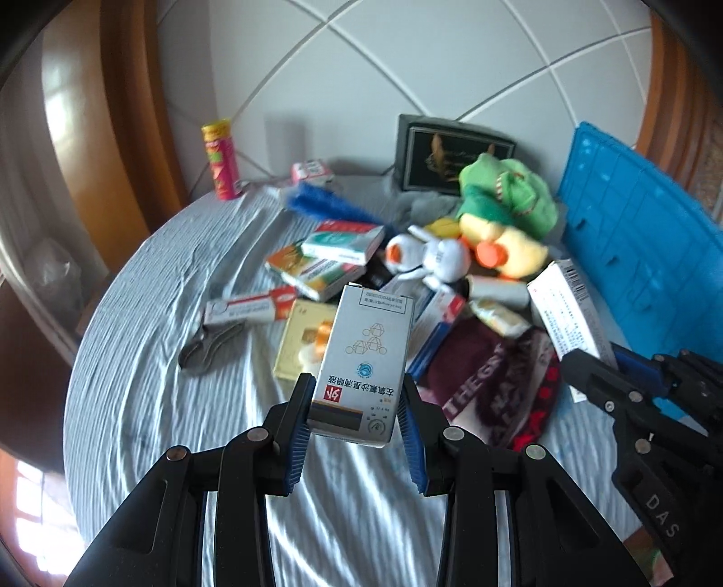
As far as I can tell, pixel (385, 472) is 241 mm from the camera.
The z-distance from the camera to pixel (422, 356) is 303 mm.
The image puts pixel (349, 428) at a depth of 91 mm.
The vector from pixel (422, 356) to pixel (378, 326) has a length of 212 mm.
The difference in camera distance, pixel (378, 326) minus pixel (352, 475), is -132 mm.
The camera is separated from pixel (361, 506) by 218 mm.
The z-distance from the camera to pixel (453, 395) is 255 mm.
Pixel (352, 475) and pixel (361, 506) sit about 34 mm from each other.
